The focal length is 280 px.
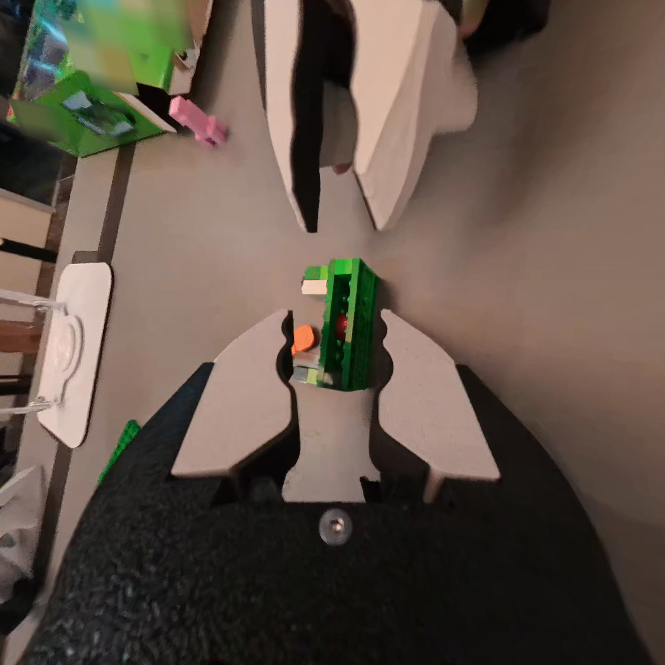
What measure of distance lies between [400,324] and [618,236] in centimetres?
9.4

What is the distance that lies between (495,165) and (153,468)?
18.2 cm

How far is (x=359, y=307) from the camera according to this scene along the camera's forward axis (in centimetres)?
13.8

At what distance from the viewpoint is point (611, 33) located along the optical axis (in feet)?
0.397

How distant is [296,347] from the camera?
181 mm

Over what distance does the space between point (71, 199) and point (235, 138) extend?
377 millimetres

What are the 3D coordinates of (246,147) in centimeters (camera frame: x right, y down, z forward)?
(-7.3, -15.7, 23.7)

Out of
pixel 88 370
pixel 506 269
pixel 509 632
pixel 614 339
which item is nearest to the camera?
pixel 509 632

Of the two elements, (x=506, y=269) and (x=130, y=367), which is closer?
(x=506, y=269)

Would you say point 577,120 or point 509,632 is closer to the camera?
point 509,632

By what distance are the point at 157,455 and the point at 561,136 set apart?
7.68 inches

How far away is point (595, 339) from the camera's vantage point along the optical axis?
0.112 m

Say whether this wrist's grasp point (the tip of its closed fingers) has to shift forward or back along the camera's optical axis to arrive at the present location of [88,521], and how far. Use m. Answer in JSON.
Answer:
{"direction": "back", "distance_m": 0.090}

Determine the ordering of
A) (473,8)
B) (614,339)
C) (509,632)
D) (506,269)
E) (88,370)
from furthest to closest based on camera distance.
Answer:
(88,370) > (506,269) > (614,339) > (473,8) > (509,632)

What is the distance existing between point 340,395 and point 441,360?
0.277 feet

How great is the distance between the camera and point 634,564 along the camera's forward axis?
0.328 feet

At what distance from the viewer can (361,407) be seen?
16.0 centimetres

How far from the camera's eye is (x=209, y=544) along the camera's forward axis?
47 millimetres

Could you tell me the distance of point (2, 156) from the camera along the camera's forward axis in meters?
2.504

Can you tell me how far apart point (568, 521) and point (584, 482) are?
0.080 metres

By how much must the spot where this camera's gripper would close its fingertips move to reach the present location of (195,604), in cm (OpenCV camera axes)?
(-2.0, 4.9, -10.3)

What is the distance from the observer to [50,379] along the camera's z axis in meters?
0.382

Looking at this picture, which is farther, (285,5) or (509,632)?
(285,5)

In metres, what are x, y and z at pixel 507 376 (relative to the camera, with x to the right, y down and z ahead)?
(0.079, 0.020, 0.126)

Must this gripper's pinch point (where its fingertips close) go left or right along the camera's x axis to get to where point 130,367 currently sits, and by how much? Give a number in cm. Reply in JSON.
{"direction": "left", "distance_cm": 21.2}

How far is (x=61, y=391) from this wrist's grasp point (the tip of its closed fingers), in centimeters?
41.8

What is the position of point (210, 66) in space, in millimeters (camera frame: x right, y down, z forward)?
(-121, -264, 277)
